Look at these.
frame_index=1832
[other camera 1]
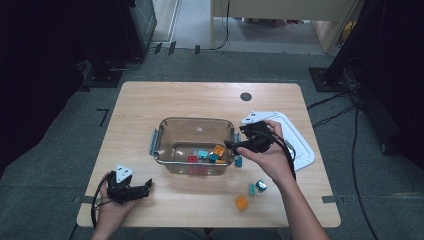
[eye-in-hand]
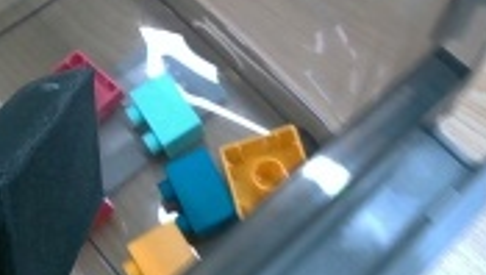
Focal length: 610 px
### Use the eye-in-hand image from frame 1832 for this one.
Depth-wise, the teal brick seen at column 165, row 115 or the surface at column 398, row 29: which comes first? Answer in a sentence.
The surface at column 398, row 29 is closest.

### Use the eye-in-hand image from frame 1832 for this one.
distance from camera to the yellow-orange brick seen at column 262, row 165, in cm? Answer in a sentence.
Its depth is about 24.2 cm.

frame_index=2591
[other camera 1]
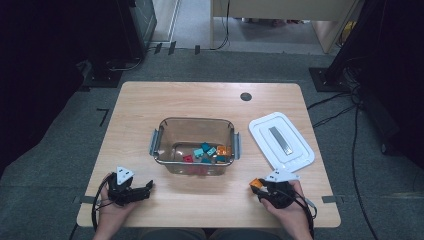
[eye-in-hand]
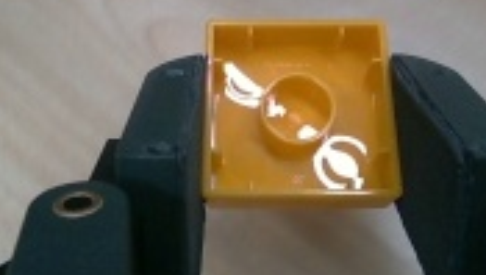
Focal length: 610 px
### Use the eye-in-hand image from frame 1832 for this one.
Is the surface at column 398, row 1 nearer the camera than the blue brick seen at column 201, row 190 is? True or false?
true

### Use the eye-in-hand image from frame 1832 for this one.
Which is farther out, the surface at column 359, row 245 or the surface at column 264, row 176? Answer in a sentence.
The surface at column 264, row 176 is the farther one.

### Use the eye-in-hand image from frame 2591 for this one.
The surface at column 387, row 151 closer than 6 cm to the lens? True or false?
false

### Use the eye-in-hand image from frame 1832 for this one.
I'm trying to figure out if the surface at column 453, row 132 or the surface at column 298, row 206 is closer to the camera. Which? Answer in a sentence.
The nearer one is the surface at column 298, row 206.

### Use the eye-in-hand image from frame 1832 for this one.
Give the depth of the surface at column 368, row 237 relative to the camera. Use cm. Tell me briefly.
Roughly 14.9 cm from the viewpoint.

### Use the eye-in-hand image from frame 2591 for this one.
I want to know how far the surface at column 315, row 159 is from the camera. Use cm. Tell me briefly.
Approximately 9.0 cm.

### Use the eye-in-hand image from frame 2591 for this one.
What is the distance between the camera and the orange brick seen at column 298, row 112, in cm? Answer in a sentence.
The camera is 9.2 cm from the orange brick seen at column 298, row 112.

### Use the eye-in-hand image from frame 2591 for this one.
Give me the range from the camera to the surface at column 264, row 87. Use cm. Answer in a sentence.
I'd estimate 9.5 cm.

